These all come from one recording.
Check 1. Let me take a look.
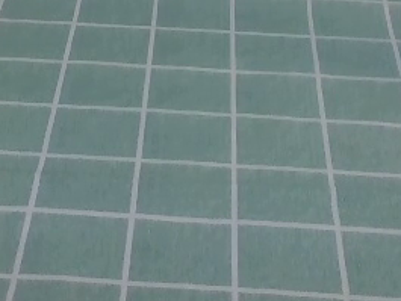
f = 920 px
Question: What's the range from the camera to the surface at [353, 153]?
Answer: 18.6 in

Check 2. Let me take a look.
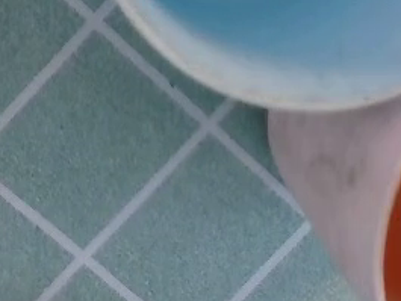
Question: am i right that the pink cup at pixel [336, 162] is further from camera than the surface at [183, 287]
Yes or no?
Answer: no

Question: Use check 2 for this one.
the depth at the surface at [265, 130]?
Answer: 9.6 in

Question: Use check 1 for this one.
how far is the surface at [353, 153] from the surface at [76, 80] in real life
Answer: 6.1 in

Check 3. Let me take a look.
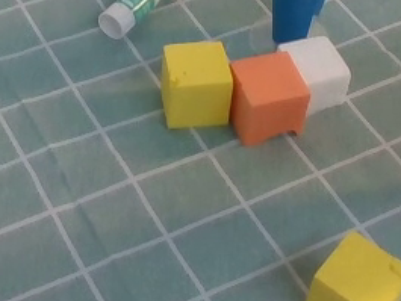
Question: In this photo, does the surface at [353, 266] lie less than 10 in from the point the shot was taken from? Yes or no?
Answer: no

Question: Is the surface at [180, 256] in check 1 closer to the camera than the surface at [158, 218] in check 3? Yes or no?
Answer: yes

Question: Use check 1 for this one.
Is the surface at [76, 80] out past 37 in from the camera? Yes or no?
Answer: no

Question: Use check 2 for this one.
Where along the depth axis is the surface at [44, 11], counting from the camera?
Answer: 9.0 in

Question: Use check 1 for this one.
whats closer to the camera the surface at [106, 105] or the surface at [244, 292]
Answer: the surface at [244, 292]

